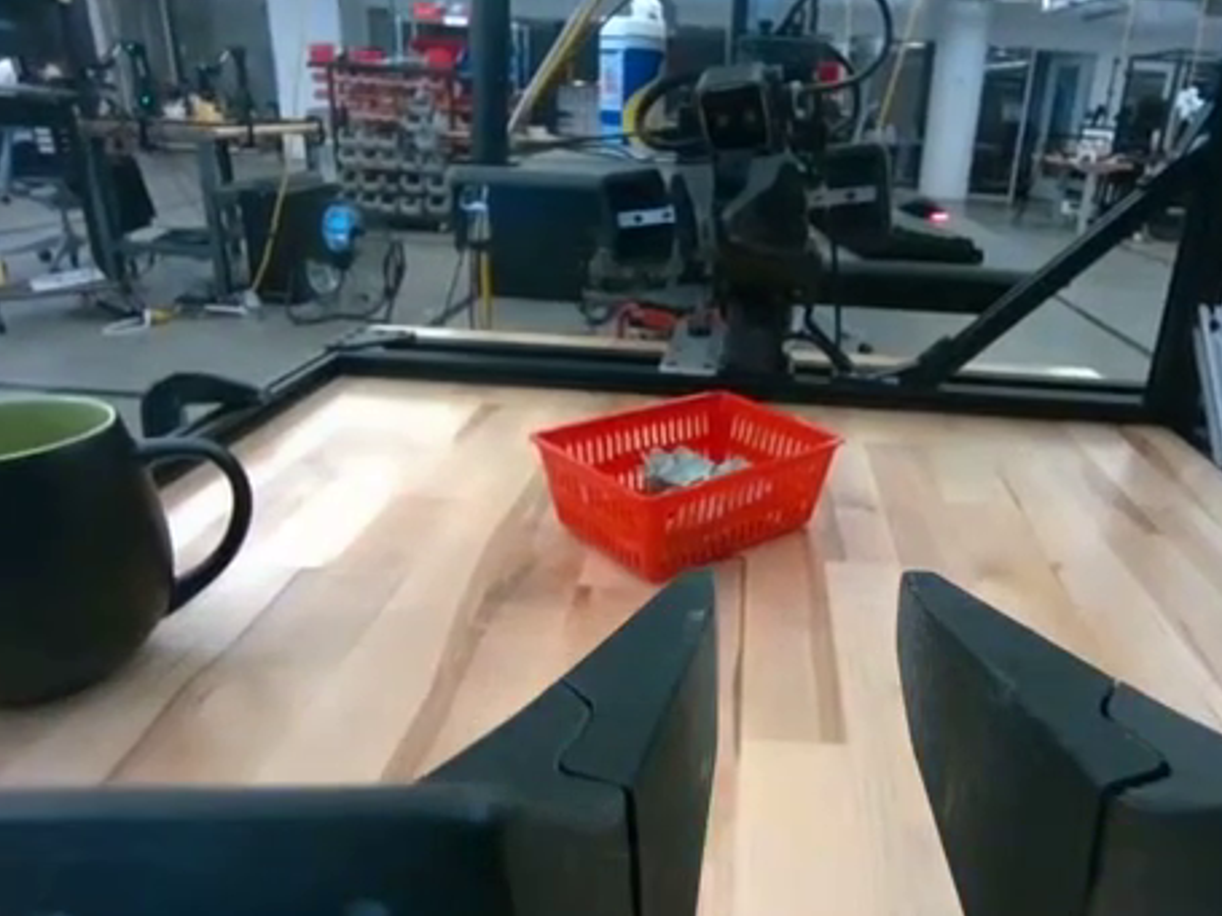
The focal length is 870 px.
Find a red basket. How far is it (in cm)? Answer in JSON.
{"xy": [675, 530], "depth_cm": 43.2}
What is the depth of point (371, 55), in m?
3.59
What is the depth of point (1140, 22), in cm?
357.5
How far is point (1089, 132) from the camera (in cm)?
368.0
